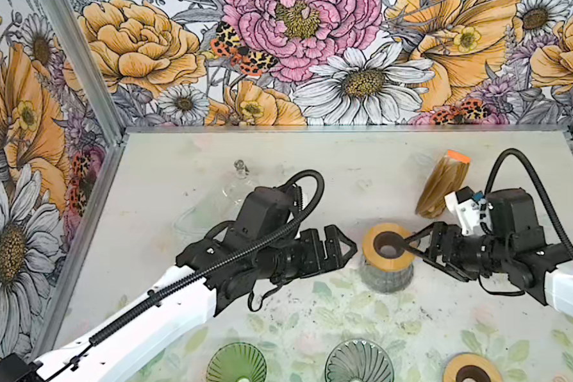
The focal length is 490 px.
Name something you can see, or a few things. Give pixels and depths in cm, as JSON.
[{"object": "grey glass dripper", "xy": [359, 374], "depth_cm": 83.0}, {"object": "green glass dripper", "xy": [237, 372], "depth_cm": 81.8}]
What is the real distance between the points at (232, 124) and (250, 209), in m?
0.705
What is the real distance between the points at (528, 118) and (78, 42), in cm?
110.3
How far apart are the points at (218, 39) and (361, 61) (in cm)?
32.8
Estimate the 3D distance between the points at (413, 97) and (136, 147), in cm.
70.8
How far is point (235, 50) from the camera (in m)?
1.111
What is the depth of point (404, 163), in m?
1.194
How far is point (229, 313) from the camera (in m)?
0.933
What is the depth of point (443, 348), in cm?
88.2
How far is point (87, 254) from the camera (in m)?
1.011
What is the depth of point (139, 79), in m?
1.182
